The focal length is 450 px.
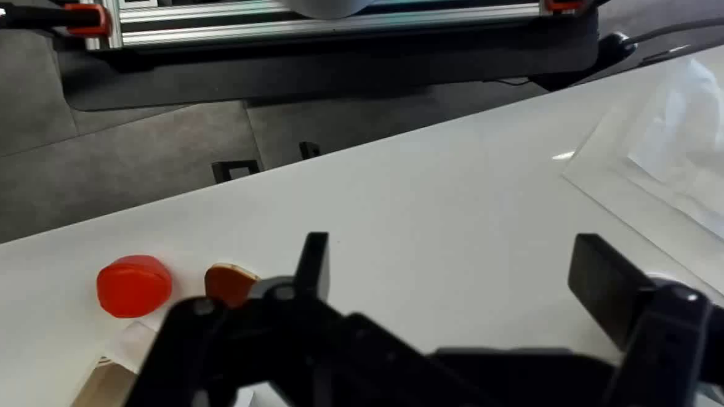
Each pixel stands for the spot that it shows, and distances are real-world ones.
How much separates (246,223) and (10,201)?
4.143 feet

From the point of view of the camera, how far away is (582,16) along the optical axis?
1.678 feet

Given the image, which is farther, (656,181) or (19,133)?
(19,133)

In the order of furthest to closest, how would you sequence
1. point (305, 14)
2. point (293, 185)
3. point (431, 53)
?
1. point (431, 53)
2. point (305, 14)
3. point (293, 185)

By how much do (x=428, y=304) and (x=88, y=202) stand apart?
1221 millimetres

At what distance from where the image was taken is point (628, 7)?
127.2cm

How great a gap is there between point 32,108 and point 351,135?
917 mm

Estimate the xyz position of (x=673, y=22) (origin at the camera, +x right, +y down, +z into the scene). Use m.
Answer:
(0.890, -0.518, 1.284)

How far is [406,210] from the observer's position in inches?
16.88

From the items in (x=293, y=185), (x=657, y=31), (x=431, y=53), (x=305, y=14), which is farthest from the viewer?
(x=657, y=31)

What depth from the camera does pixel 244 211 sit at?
1.392 ft

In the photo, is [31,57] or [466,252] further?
[31,57]

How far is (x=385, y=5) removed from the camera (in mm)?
473

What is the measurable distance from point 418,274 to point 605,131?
0.223 metres

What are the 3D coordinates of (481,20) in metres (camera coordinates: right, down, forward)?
(0.127, -0.195, 0.477)

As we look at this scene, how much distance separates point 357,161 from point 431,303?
0.155m

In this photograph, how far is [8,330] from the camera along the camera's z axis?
430 mm

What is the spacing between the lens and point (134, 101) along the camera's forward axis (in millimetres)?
505

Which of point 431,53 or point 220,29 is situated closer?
point 220,29

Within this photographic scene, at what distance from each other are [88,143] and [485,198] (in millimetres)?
1256

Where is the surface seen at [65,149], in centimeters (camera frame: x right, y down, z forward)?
(-84.7, -15.3, 129.3)

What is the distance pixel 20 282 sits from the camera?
425mm

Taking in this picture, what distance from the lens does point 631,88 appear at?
42.3 centimetres
